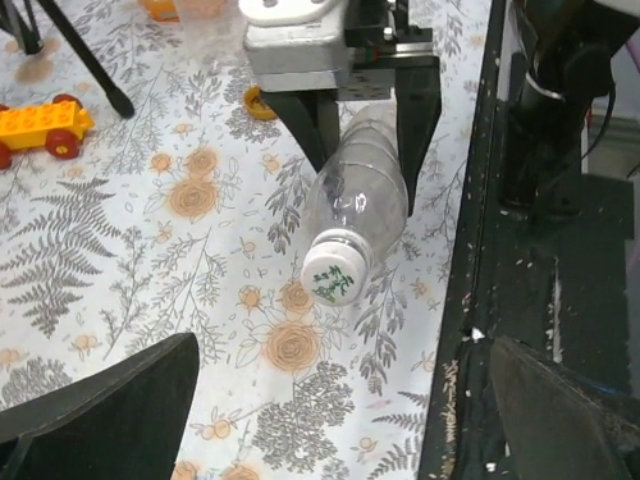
Determine the left-right offset of the yellow toy @ (56, 126) from the fingertips. In meters, please. Roughly is fine. Digits only. Positive means right.
Answer: -0.27
is it lined up with the bottle @ (355, 215) within 0.03 meters or not
(Y/N)
Answer: N
Am I, at my fingertips, closer than 0.046 meters to the white cap @ (336, 269)? (Y/N)
Answer: N
What forward advance puts the fingertips level with the yellow toy @ (56, 126), in meters? Roughly is fine. Digits only.
Answer: 0.32
